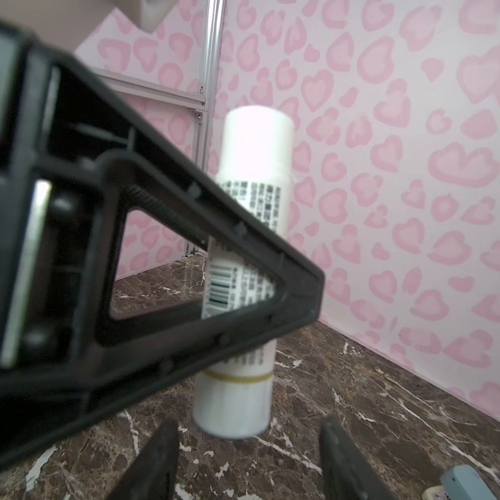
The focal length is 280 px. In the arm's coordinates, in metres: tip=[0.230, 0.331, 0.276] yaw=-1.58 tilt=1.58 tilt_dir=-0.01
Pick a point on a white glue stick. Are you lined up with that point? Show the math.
White glue stick: pixel (248, 181)
Spot straight below the gripper: (244, 411)
Offset right in the image: about -0.009 m
Offset up in the image: about 0.019 m
Image right, in the arm's axes = (cos(yaw), sin(yaw)) = (cos(-1.58), sin(-1.58)) = (-0.009, -1.000)
Image up, in the arm's axes = (-sin(yaw), cos(yaw)) = (1.000, -0.009)
Move = offset right * image right + offset up * image up = -0.009 * (-0.009, -1.000) + 0.019 * (1.000, -0.009) = (0.019, 0.009) m
New position = tip + move = (0.230, 0.331) + (0.019, 0.009) = (0.249, 0.340) m
Length of the move = sqrt(0.019^2 + 0.009^2) = 0.021 m
Lined up (within 0.02 m)? 0.021 >= 0.02, so no
